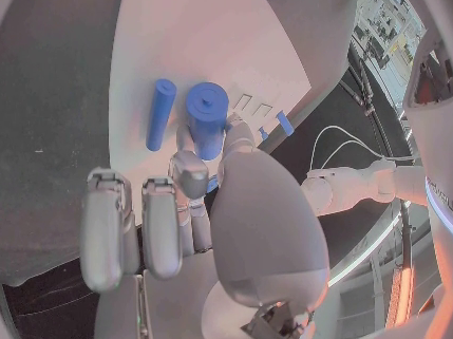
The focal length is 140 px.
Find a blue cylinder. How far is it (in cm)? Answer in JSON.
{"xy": [164, 94], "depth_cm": 8.1}
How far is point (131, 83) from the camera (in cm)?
7.5
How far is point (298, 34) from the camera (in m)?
0.121
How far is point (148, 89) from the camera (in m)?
0.086
